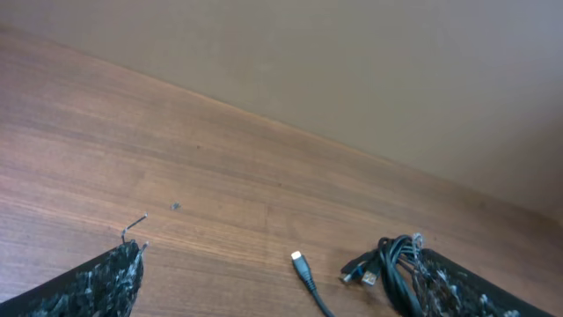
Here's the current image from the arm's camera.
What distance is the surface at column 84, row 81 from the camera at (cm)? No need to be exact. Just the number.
46
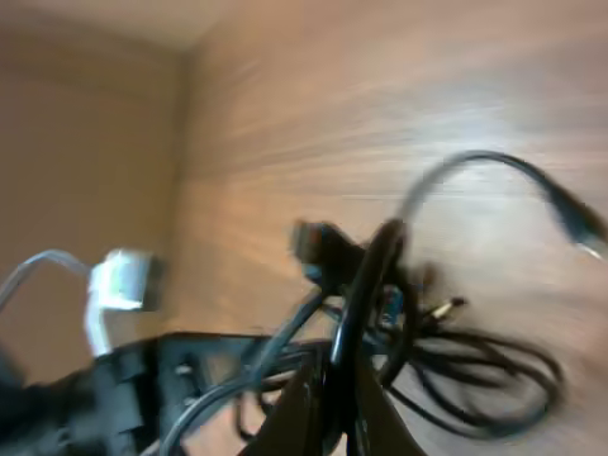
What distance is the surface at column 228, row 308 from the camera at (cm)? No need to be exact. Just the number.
66
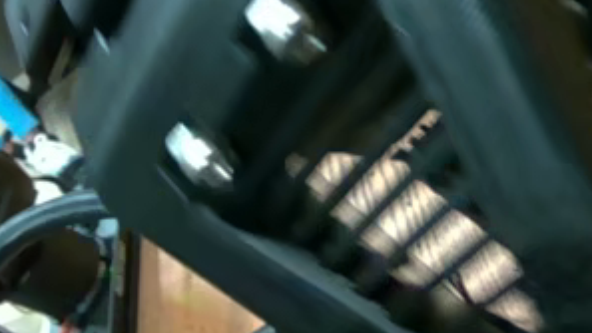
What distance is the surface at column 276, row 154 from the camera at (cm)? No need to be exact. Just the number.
8
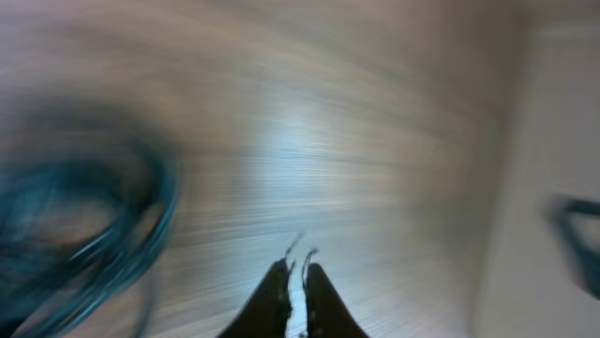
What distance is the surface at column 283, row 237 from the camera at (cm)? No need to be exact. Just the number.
30
